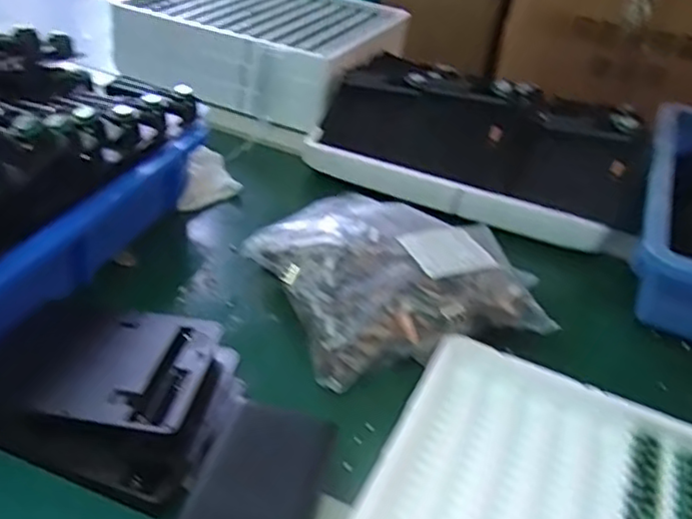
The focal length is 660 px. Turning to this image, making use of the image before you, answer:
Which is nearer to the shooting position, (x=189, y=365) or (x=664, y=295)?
(x=189, y=365)

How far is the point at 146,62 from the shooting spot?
0.94 meters

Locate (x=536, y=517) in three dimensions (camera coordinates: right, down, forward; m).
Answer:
(0.111, 0.151, 0.393)

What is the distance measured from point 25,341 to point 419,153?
1.436 ft

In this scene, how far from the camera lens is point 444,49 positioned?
2203 mm

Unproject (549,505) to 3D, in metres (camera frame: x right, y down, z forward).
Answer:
(0.120, 0.146, 0.402)

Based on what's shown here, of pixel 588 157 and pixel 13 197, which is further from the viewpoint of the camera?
pixel 588 157

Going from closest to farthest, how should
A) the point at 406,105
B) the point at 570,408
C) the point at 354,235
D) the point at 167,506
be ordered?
the point at 167,506 < the point at 570,408 < the point at 354,235 < the point at 406,105

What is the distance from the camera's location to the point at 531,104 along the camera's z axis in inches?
29.59

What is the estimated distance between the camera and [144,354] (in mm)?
435

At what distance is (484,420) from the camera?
45.5 cm

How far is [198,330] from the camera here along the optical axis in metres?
0.46

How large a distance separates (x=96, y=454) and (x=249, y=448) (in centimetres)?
9.1

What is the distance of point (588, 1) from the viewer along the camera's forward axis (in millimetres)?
1820

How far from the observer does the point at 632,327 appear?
24.03 inches

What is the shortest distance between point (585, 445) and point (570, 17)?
168.1 centimetres

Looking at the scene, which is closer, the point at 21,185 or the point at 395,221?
the point at 21,185

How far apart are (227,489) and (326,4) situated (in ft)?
2.73

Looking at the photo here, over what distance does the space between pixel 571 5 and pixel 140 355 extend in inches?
69.84

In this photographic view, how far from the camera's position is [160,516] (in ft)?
1.18

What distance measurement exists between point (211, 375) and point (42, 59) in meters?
0.36

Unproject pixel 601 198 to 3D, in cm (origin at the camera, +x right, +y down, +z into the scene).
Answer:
(26.2, -6.2, 69.8)

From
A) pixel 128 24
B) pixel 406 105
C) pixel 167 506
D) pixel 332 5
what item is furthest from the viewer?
pixel 332 5
